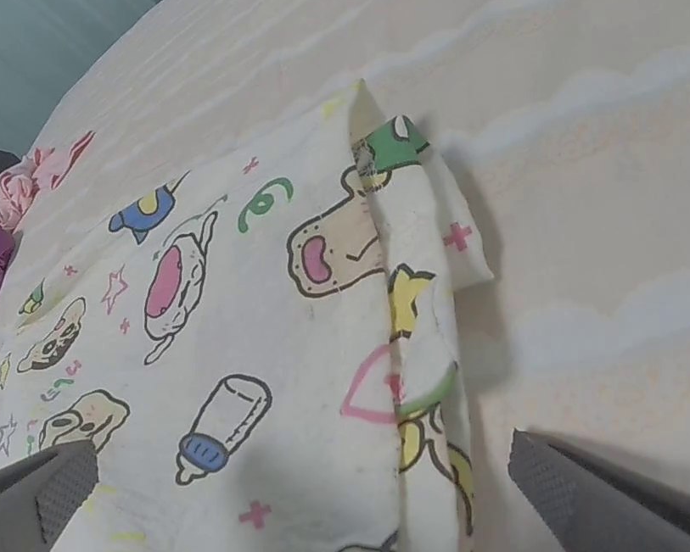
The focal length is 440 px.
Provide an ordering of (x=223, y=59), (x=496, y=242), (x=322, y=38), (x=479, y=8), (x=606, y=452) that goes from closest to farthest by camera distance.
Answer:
(x=606, y=452)
(x=496, y=242)
(x=479, y=8)
(x=322, y=38)
(x=223, y=59)

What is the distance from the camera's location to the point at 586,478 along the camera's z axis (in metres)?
0.070

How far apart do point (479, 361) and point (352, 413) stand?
1.39 inches

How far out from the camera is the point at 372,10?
241 millimetres

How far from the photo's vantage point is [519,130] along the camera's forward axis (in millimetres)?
141

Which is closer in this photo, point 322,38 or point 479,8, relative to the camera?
point 479,8

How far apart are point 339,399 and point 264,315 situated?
0.125ft

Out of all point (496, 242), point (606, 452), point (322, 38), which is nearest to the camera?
point (606, 452)

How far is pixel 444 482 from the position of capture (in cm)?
9.2

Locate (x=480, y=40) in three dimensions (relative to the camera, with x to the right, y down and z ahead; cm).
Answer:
(6.1, -10.1, 17.3)

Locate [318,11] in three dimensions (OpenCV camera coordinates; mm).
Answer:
(-16, -193, 287)

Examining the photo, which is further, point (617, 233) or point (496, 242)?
point (496, 242)

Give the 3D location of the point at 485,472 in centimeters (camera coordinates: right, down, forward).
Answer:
(3.3, 4.6, 9.8)

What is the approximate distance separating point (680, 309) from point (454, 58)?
0.138 meters

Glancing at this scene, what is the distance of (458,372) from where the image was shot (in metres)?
0.103

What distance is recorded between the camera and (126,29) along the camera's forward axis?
1.361 meters

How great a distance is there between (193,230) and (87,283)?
0.291 feet

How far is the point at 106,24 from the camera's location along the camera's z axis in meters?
1.332

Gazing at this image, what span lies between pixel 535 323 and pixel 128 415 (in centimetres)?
13.5

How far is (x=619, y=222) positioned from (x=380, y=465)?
0.086 metres

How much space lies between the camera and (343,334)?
11.6 centimetres

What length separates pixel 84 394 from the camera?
6.32 inches

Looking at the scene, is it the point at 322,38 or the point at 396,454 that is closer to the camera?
the point at 396,454
